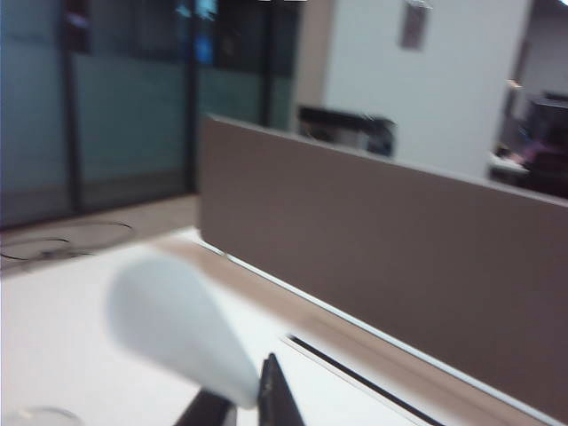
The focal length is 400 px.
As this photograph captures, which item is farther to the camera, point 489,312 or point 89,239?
point 89,239

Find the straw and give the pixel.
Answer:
(177, 327)

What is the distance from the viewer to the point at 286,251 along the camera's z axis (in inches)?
35.30

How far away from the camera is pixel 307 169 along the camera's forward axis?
0.81m

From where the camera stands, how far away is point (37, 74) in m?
2.45

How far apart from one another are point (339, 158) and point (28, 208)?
2546 mm

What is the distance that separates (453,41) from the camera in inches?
84.96

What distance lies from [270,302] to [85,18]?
100.37 inches

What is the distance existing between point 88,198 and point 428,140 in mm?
2317

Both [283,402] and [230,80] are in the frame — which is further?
[230,80]

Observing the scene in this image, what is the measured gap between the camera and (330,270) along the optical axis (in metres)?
0.83

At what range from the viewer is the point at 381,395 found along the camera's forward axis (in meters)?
0.65

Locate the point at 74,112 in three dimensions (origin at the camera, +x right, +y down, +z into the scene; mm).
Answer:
(-1398, -650, 2651)

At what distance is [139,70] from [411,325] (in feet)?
9.30

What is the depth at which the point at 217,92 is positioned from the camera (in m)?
3.54

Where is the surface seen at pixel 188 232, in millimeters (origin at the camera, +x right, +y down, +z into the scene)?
(-289, 61, 1162)

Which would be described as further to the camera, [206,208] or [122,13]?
[122,13]

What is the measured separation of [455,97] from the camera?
2.23m
